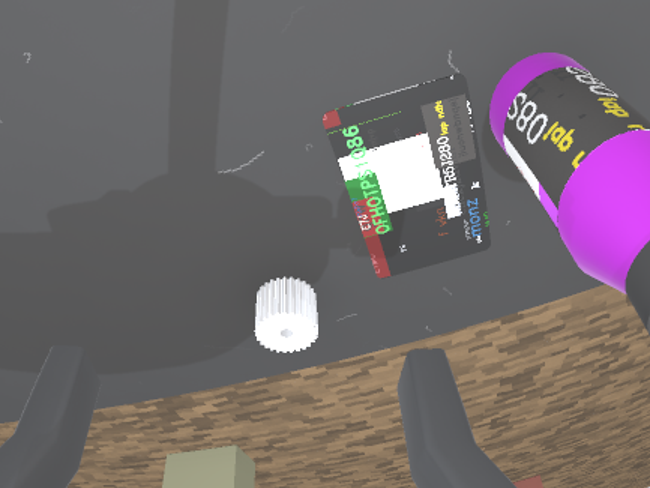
which one closer to camera, the bottle near 616,192 or the card near 413,174?

bottle

Distance from camera: which is greater, pixel 306,128 or the gear near 285,316?

gear near 285,316

For my depth test, please say which of pixel 228,326 and pixel 343,484 is the farther object.

pixel 343,484

